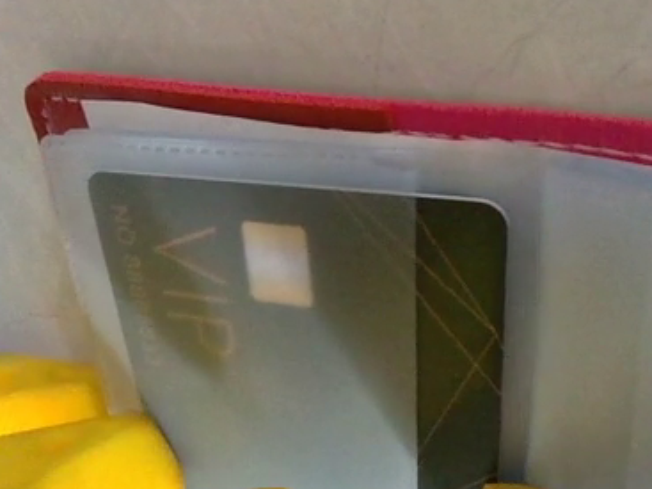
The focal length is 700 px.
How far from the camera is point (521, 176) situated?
71 millimetres

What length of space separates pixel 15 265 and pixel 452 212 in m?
0.092

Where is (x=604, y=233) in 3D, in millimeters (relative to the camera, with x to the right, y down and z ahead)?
(29, -1, 70)

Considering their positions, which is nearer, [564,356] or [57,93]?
[564,356]

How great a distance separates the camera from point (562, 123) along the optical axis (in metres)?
0.068

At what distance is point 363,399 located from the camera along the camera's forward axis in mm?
90

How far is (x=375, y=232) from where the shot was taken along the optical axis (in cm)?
8.0

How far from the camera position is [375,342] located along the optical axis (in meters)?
0.086

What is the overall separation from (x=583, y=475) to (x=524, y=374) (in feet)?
0.051

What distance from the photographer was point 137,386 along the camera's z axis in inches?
4.39

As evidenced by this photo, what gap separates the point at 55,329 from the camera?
0.444ft

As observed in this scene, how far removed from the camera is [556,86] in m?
0.069

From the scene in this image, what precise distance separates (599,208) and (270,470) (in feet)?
0.204

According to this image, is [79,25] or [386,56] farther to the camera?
[79,25]

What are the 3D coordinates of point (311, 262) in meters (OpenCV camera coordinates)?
(-0.002, 0.002, 0.085)

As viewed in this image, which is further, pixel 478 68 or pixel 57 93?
pixel 57 93

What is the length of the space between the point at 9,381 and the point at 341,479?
62mm

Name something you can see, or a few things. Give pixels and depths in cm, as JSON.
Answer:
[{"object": "dark card marked VIP", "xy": [347, 313], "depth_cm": 8.6}, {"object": "holder", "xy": [524, 121], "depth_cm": 7.0}]
